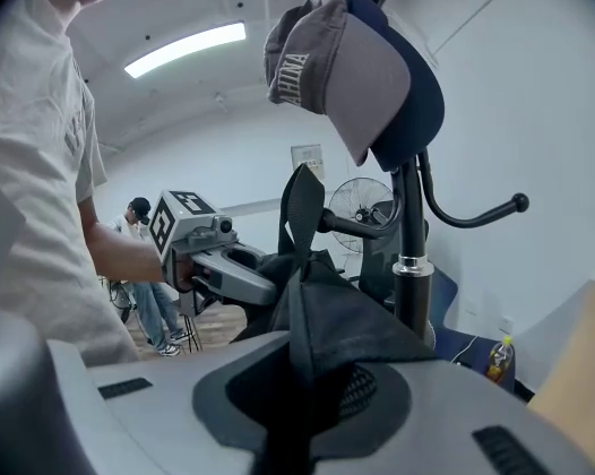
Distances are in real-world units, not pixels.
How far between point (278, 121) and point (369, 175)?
66.24 inches

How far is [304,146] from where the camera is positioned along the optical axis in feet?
8.369

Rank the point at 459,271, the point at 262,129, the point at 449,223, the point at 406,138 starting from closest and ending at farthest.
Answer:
the point at 406,138, the point at 449,223, the point at 459,271, the point at 262,129

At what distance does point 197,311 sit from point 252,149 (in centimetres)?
280.1

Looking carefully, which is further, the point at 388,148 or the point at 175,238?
the point at 175,238

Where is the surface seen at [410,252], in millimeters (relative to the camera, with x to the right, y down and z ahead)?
(142, 18, 190)

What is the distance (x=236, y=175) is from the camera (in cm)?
252.7

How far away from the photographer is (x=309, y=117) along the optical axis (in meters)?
2.501

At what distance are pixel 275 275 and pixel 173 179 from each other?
10.513ft

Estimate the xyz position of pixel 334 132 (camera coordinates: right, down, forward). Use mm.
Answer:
(572, -1711, 2532)

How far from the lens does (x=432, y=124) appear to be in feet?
0.367

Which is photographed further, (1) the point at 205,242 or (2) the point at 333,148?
(2) the point at 333,148

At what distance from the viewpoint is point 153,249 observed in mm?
189

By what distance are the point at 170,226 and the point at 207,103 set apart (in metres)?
3.198

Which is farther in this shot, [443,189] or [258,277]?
[443,189]

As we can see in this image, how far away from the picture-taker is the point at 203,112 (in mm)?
2351

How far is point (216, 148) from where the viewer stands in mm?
2467

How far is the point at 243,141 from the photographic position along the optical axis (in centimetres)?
249.1

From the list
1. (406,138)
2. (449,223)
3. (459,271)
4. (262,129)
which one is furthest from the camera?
(262,129)

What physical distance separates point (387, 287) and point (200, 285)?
1.165 meters

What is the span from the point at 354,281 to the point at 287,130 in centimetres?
266.5

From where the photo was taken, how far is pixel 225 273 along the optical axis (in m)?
0.157

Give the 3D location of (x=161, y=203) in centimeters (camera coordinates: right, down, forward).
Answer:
(-15.9, -4.2, 17.2)
